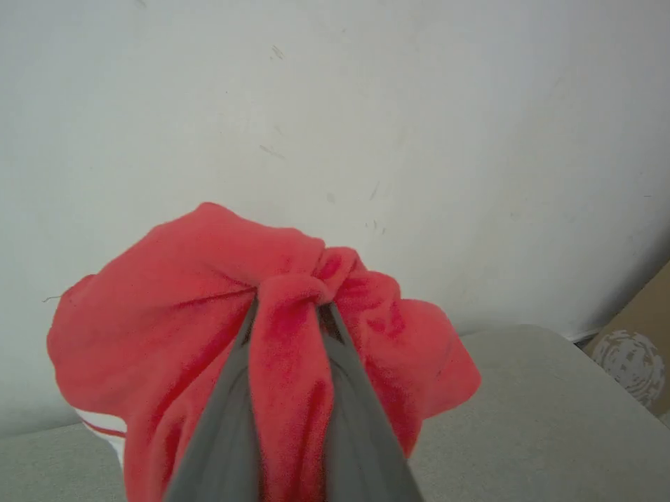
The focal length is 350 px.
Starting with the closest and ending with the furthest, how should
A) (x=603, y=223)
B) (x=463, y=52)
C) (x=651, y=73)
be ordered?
1. (x=463, y=52)
2. (x=651, y=73)
3. (x=603, y=223)

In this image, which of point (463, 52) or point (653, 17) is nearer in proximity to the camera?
point (463, 52)

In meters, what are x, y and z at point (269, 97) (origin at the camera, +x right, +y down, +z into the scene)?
(-0.068, -0.161, 0.354)

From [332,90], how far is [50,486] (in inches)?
20.32

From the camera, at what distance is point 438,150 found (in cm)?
48.2

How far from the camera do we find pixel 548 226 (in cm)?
70.3

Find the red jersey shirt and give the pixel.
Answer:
[139, 313]

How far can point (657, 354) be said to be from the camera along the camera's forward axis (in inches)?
36.88

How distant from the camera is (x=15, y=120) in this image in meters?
0.277

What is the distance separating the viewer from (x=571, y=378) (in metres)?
0.615

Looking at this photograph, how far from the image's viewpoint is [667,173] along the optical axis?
2.415 feet

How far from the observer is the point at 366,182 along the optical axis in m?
0.472

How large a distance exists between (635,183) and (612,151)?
150 mm

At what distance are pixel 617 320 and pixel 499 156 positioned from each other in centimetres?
80.1

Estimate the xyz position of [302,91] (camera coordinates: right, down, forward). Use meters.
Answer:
(-0.035, -0.170, 0.363)

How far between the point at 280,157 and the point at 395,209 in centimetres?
20.2

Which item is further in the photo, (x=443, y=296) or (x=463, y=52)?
(x=443, y=296)

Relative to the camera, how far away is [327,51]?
0.349m
